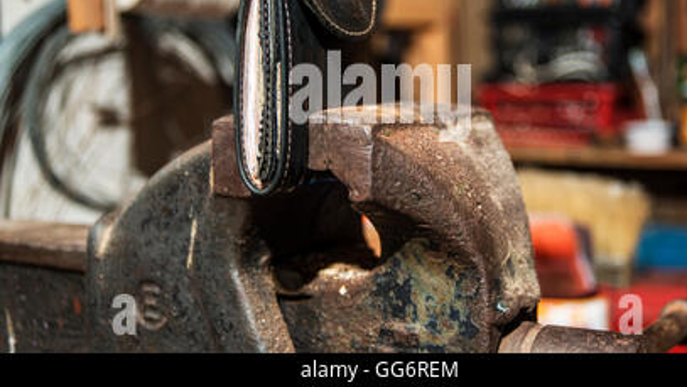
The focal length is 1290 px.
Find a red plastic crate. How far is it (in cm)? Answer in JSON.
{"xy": [552, 112], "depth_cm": 257.1}
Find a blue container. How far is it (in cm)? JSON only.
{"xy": [677, 247], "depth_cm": 248.7}
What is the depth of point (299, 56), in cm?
138.4
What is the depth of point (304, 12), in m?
1.391
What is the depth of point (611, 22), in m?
2.548
